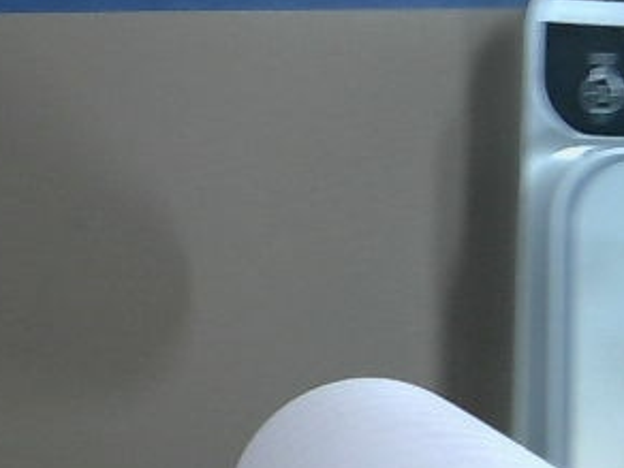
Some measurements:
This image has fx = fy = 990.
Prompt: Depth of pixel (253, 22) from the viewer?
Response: 293 mm

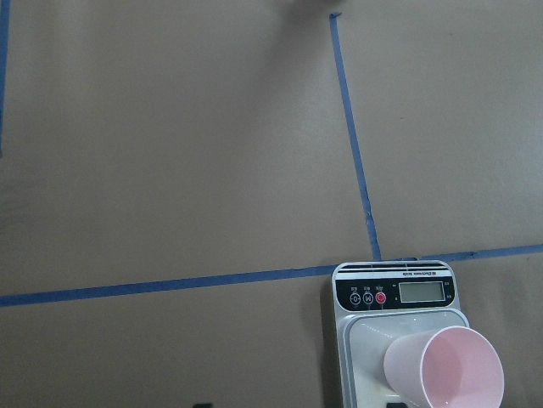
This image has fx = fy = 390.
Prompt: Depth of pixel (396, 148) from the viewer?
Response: 505 mm

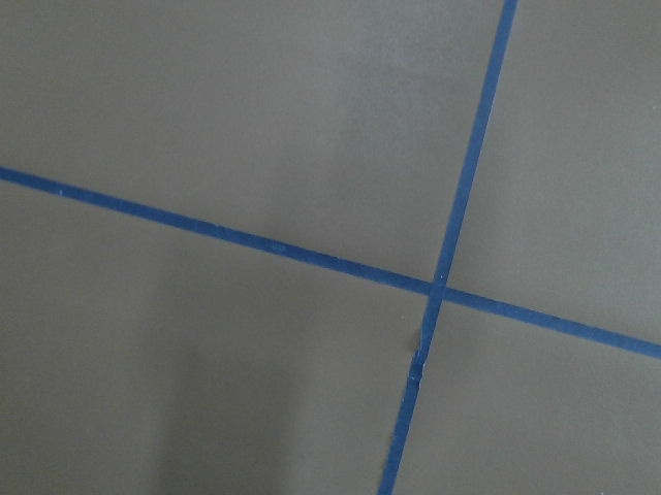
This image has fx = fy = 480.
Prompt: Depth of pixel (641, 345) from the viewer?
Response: 349 mm

